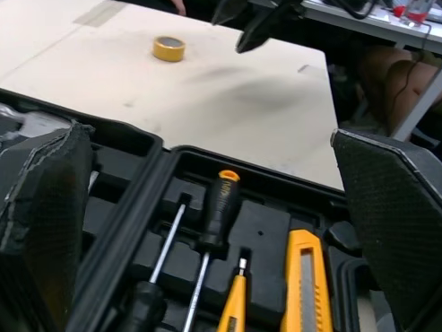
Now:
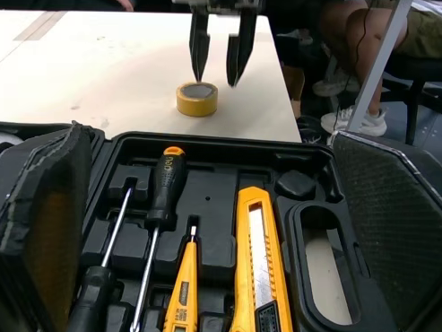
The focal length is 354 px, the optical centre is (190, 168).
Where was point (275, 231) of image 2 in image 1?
[325, 282]
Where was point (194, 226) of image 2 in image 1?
[244, 259]
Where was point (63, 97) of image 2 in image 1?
[118, 91]
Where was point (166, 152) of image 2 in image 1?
[222, 175]
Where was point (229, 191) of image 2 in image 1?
[281, 230]
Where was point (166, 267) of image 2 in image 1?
[215, 297]
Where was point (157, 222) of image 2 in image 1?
[208, 247]
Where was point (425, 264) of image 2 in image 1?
on the gripper
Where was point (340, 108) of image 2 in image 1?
hidden
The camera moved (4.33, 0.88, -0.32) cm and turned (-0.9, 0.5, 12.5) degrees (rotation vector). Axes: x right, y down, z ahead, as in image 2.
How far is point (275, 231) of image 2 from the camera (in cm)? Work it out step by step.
Same point in image 1: (325, 282)
Lens distortion: small
Corrected for the turn = (325, 282) rotated by (0.9, -0.5, -12.5) degrees = (342, 244)
Disparity in x = 342 - 275 = 67 px
Pixels from centre = 342 - 190 = 152 px
Depth = (focal length · move right - pixels from centre · move ahead) / disparity = (354 · 4.33 - 152 · (-0.32)) / 67 = (1532.82 - (-48.64)) / 67 = 1581.46 / 67 = 23.6 cm
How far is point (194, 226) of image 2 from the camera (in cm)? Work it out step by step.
Same point in image 1: (244, 259)
Lens distortion: small
Corrected for the turn = (244, 259) rotated by (0.9, -0.5, -12.5) degrees = (258, 240)
Disparity in x = 258 - 194 = 64 px
Pixels from centre = 258 - 190 = 68 px
Depth = (focal length · move right - pixels from centre · move ahead) / disparity = (354 · 4.33 - 68 · (-0.32)) / 64 = (1532.82 - (-21.76)) / 64 = 1554.58 / 64 = 24.3 cm
